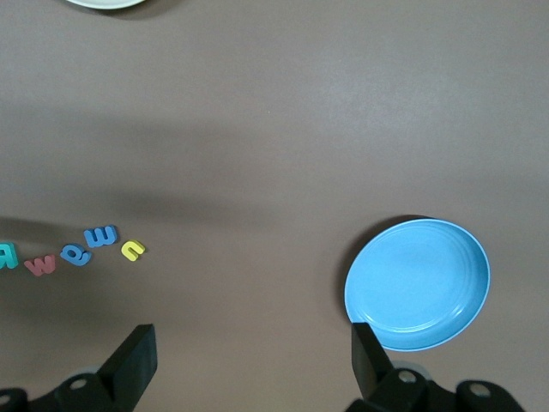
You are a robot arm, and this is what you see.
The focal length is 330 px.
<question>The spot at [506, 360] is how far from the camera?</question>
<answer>508 millimeters</answer>
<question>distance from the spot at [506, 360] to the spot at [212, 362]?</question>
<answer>450 millimeters</answer>
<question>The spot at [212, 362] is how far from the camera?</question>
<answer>486 millimeters</answer>
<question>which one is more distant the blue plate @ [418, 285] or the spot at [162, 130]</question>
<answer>the blue plate @ [418, 285]</answer>
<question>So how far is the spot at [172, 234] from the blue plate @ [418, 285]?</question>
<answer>340 millimeters</answer>
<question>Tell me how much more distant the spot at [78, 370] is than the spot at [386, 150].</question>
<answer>67 millimeters</answer>
